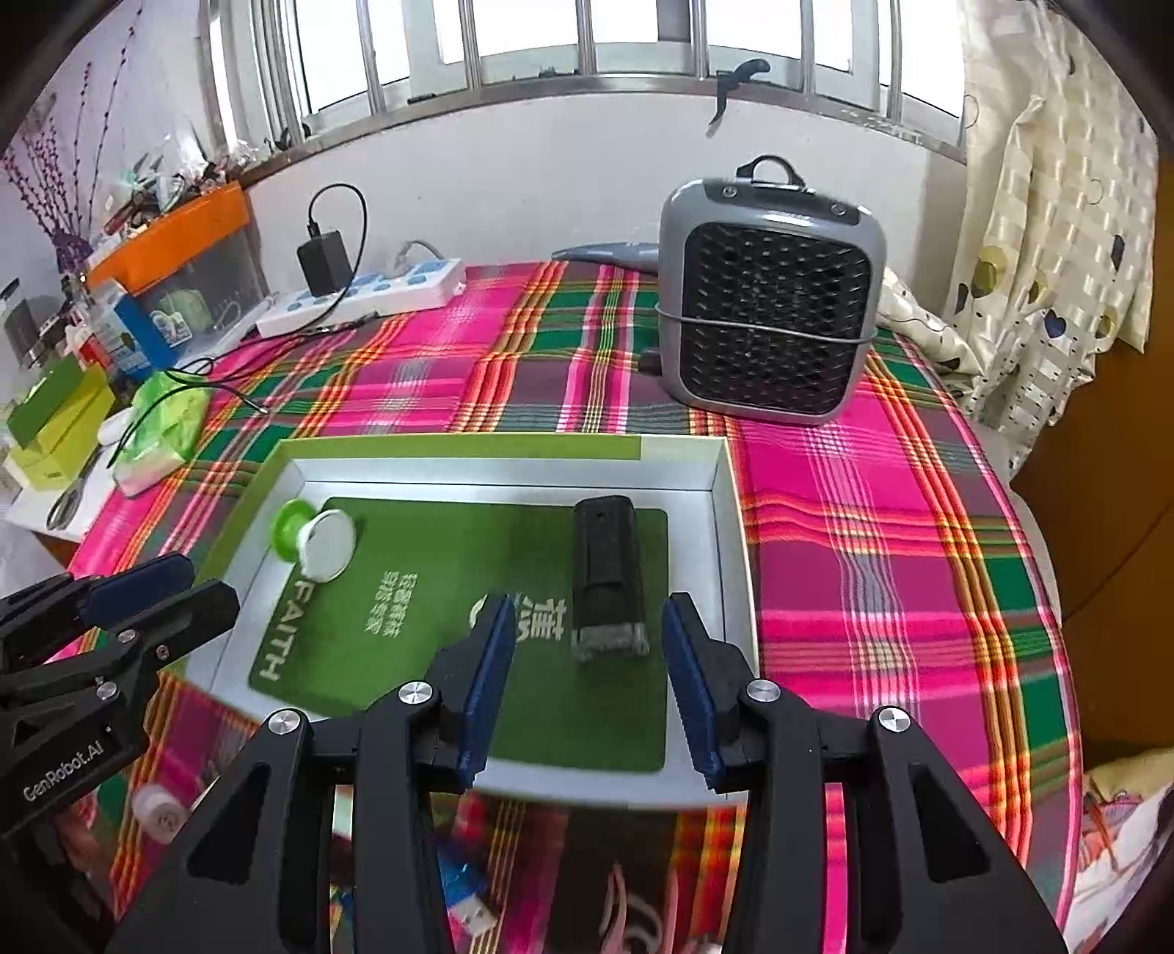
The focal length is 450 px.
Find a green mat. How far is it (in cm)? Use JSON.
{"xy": [441, 610], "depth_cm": 17.9}
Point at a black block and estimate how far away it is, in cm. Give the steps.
Location: (606, 573)
Edge pixels: (573, 583), (642, 575)
Size in pixels = √((642 − 573)² + (583 − 575)²) = 69 px
True size ≈ 2.6 cm
Depth = focal length × true size ÷ size in pixels = 450 × 2.6 ÷ 69 = 17.0 cm
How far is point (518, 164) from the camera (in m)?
0.449
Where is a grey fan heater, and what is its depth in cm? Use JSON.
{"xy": [767, 301], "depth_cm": 18.8}
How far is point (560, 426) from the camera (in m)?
0.253
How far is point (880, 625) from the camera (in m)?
0.158
